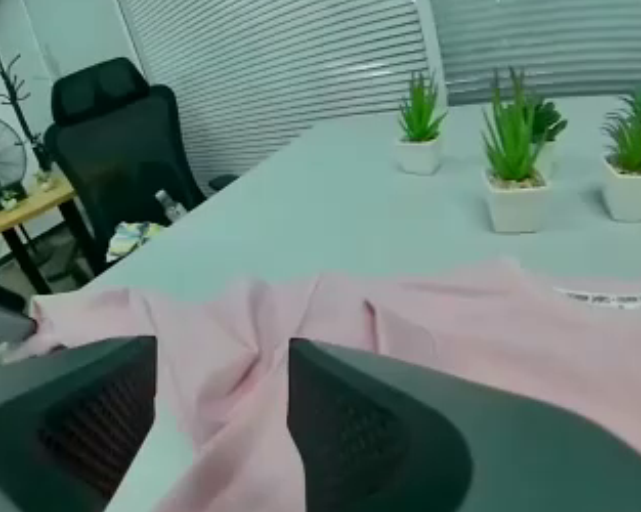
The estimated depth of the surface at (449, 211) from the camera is 0.328 meters.
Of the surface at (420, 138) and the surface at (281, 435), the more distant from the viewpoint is the surface at (420, 138).
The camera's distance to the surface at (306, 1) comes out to 0.653 meters.
